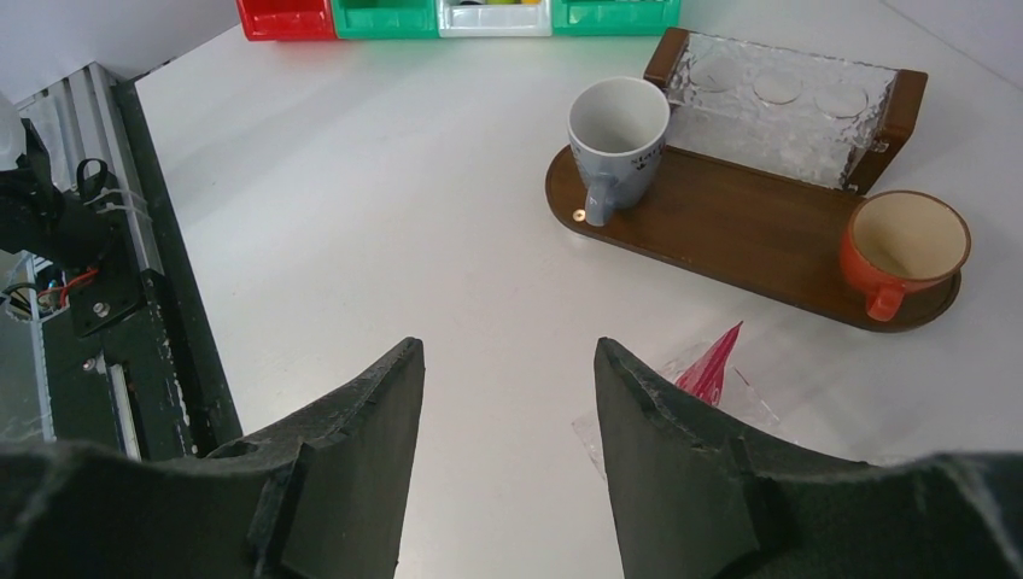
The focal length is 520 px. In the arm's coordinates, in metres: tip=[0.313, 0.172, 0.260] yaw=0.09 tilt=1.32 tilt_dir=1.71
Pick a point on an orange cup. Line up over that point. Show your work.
Orange cup: pixel (904, 252)
Where the gripper would land: (583, 452)
Offset right in the picture ≈ 0.214 m
Offset up in the picture ≈ 0.107 m
Picture right, in the arm's axes = (cos(yaw), sin(yaw)) = (cos(0.09), sin(0.09)) = (0.996, 0.090)
Picture up, in the arm's axes = (-sin(yaw), cos(yaw)) = (-0.090, 0.996)
Move = offset right × picture right + offset up × picture up = 0.214 × (0.996, 0.090) + 0.107 × (-0.090, 0.996) = (0.204, 0.126) m
Goal = tip + move = (0.313, 0.172) + (0.204, 0.126) = (0.517, 0.298) m
Distance to move = √(0.204² + 0.126²) = 0.240 m
Lined up before the move (within 0.02 m)? 0.240 ≥ 0.02, so no
